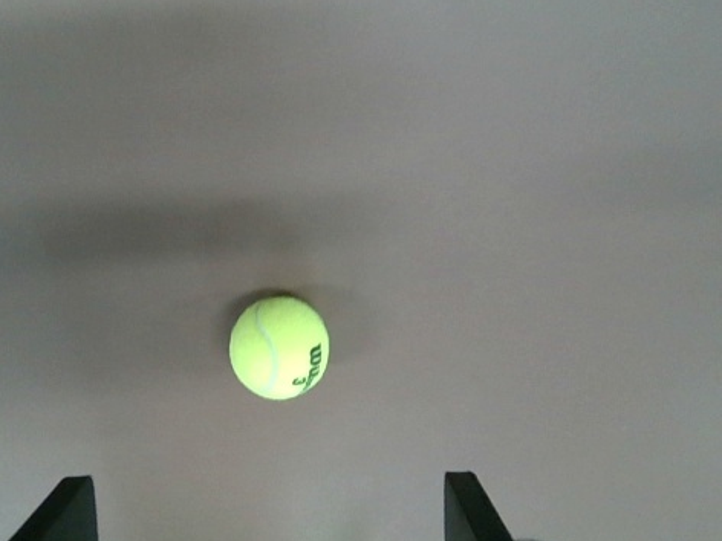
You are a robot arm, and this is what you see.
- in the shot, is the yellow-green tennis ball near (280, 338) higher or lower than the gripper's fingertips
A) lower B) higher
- B
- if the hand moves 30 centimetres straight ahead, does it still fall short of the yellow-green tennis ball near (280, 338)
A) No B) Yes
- A
